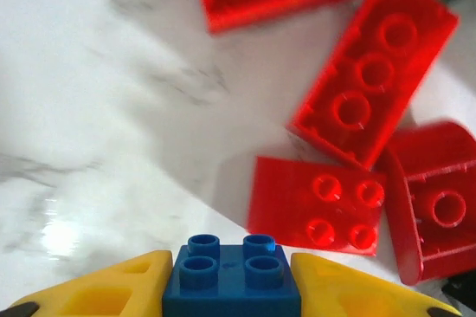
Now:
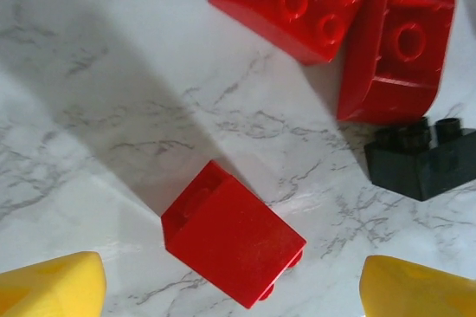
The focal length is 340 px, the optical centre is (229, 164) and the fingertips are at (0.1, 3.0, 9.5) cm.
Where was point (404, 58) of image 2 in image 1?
[448, 225]
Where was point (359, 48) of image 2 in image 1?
[398, 226]
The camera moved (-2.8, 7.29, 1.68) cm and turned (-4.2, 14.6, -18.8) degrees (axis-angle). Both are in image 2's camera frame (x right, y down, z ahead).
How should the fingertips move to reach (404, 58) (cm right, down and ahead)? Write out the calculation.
In image 1: (448, 225)
Lens distortion: small
Corrected for the turn = (448, 225) rotated by (4.2, -14.6, 18.8) degrees = (317, 241)
Shift in y = 241 - 58 = 183 px
Pixels from centre = 241 - 164 = 77 px
Depth = (focal length * move down - pixels from centre * move ahead) / shift = (340 * 7.29 - 77 * 1.68) / 183 = (2478.6 - 129.36) / 183 = 2349.24 / 183 = 12.8 cm
Right of the camera = (x - centre x) * depth / focal length = (404 - 229) * 12.8 / 340 = 6.6 cm
Down from the camera = (y - centre y) * depth / focal length = (58 - 164) * 12.8 / 340 = -4.0 cm
Offset = (right, down, depth) - fingertips = (6.6, -4.0, 12.8) - (0.1, 3.0, 9.5) = (6.5, -7.0, 3.3) cm
Between the fingers? no
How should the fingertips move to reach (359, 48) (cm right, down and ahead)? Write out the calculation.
In image 1: (398, 226)
Lens distortion: small
Corrected for the turn = (398, 226) rotated by (4.2, -14.6, 18.8) degrees = (278, 230)
Shift in y = 230 - 48 = 182 px
Pixels from centre = 230 - 164 = 66 px
Depth = (focal length * move down - pixels from centre * move ahead) / shift = (340 * 7.29 - 66 * 1.68) / 182 = (2478.6 - 110.88) / 182 = 2367.72 / 182 = 13.0 cm
Right of the camera = (x - centre x) * depth / focal length = (359 - 229) * 13.0 / 340 = 5.0 cm
Down from the camera = (y - centre y) * depth / focal length = (48 - 164) * 13.0 / 340 = -4.4 cm
Offset = (right, down, depth) - fingertips = (5.0, -4.4, 13.0) - (0.1, 3.0, 9.5) = (4.9, -7.4, 3.5) cm
Between the fingers? no
